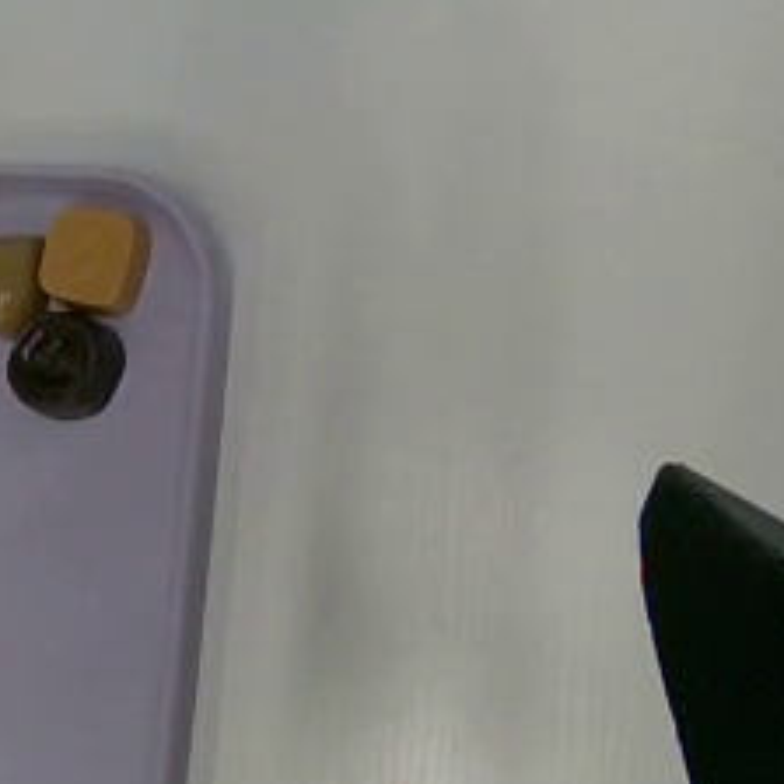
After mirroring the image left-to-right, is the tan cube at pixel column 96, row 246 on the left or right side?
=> Right.
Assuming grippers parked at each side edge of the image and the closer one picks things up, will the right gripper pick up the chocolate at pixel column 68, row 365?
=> No.
